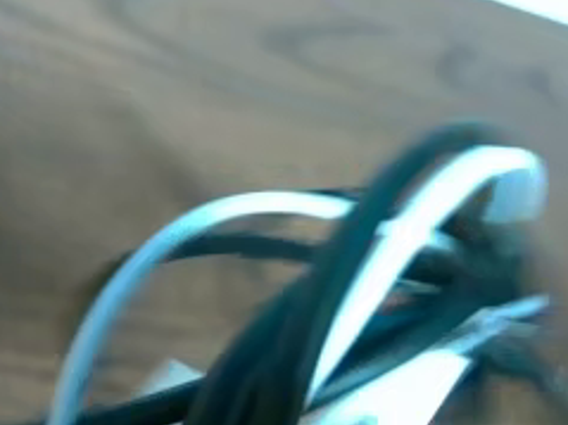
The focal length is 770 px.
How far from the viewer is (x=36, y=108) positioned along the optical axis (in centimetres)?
35.6

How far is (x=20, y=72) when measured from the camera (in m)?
0.360

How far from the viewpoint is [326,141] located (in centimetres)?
44.8

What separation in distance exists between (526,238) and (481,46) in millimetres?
160

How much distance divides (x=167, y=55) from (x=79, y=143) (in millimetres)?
83

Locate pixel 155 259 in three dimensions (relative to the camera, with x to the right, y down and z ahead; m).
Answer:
(-0.059, 0.021, 0.345)

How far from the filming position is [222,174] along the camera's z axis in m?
0.397

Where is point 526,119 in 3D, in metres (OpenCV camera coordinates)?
(0.170, -0.066, 0.564)

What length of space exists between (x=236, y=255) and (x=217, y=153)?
0.190 feet

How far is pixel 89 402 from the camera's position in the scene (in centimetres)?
30.6

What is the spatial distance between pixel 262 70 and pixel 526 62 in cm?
24.9

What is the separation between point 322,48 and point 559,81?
0.748 ft

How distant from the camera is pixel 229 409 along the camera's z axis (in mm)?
82

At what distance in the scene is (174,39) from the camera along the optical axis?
16.63 inches

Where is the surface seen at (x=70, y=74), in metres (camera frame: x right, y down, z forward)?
(-0.107, -0.068, 0.375)

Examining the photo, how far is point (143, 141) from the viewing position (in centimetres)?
38.0

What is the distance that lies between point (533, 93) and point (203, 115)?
28.9 cm

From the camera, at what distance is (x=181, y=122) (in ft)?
1.308
